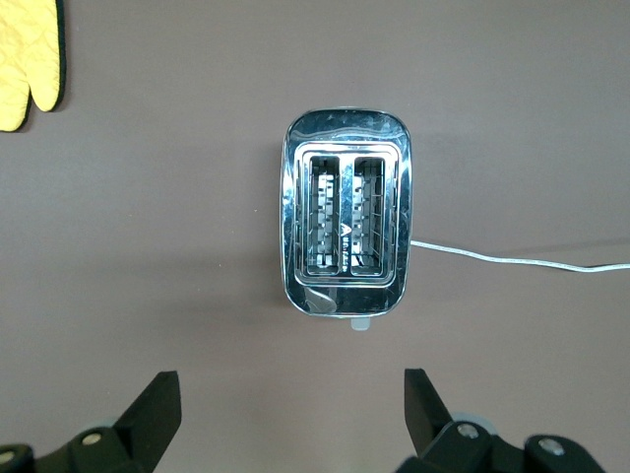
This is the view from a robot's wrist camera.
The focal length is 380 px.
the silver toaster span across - 152 mm
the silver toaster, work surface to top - 182 mm
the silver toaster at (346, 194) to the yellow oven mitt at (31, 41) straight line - 556 mm
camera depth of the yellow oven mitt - 583 mm
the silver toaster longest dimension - 244 mm
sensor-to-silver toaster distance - 439 mm
